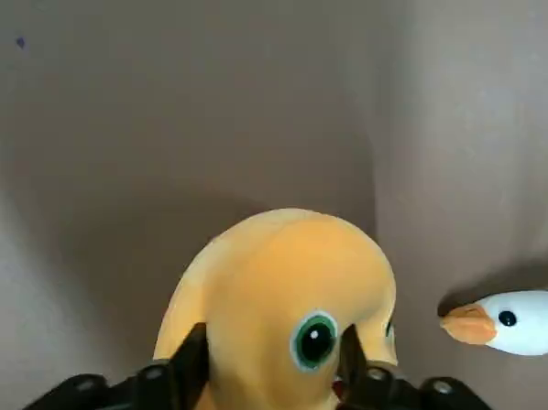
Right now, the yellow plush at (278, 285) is 4 cm from the gripper tips.
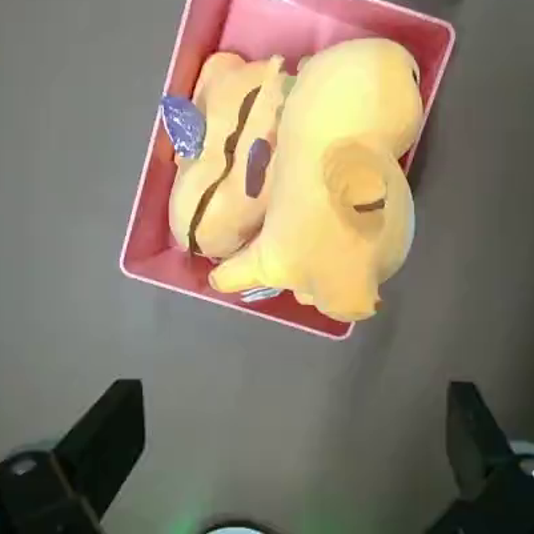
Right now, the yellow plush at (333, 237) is 24 cm from the gripper tips.
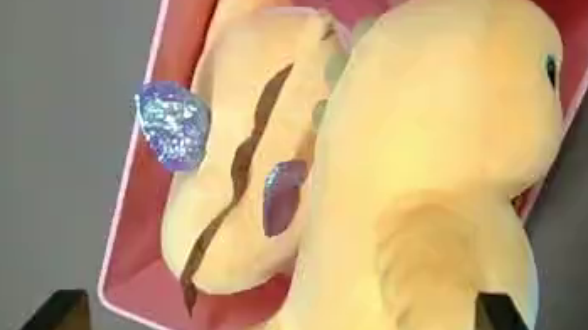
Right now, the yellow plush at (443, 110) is 16 cm from the gripper tips.
